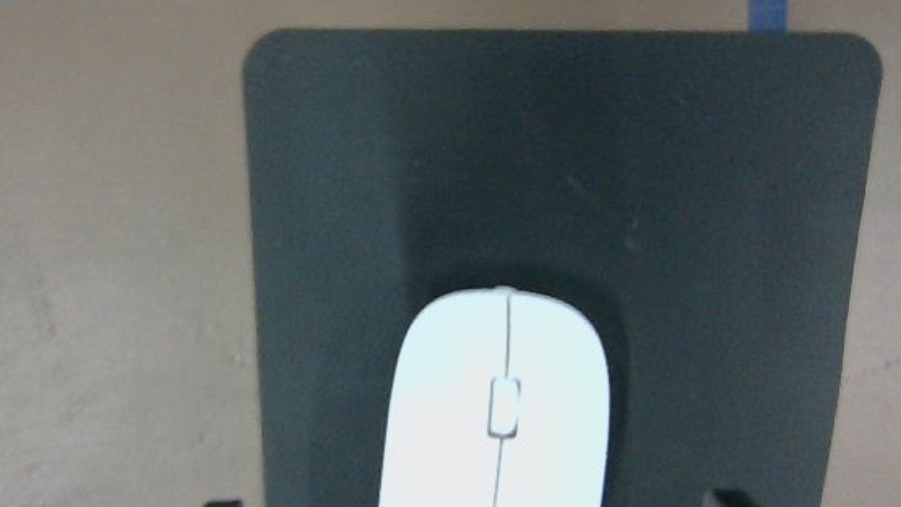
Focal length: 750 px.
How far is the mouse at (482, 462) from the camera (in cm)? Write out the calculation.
Physical size ≈ 5.7 cm
Edges: (383, 451), (604, 476)
Size in the image = √((604 − 383)² + (476 − 451)²) = 222 px
Distance from the camera = focal length × physical size / size in the image = 750 × 5.7 / 222 = 19.3 cm
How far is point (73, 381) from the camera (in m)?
0.201
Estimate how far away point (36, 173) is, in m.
0.188
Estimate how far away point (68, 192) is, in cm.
19.0
